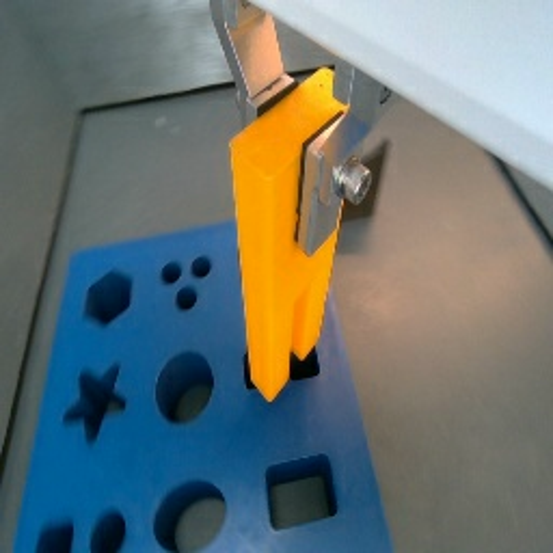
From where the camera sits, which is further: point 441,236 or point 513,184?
point 513,184

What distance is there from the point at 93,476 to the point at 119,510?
0.03 meters

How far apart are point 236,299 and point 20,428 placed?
0.21 m

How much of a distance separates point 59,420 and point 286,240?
0.21 m

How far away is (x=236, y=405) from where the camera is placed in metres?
0.24

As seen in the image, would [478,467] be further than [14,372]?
No

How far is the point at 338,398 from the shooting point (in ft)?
0.79

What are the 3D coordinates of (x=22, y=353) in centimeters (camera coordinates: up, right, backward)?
(-5.2, -23.1, -31.3)

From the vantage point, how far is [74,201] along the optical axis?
41.3 centimetres

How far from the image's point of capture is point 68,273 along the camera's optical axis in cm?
30.2

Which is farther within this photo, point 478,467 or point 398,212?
point 398,212

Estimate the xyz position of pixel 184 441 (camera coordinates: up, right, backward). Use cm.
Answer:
(-8.4, -5.9, -23.1)

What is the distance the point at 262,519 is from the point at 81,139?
17.67 inches

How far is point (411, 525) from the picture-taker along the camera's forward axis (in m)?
0.25

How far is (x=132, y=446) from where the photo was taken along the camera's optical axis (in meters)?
0.23

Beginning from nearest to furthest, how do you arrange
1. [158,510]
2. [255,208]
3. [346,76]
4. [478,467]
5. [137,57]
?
[346,76] → [255,208] → [158,510] → [478,467] → [137,57]

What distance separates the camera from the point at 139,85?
49.7 centimetres

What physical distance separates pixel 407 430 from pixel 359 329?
0.08 m

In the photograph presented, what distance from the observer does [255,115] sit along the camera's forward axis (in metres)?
0.12

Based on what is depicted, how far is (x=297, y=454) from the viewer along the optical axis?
0.22 metres

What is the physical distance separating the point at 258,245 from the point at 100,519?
0.18 m

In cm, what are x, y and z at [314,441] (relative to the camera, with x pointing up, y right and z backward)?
(-8.3, 3.0, -22.8)

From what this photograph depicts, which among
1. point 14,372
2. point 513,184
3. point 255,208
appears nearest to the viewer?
point 255,208
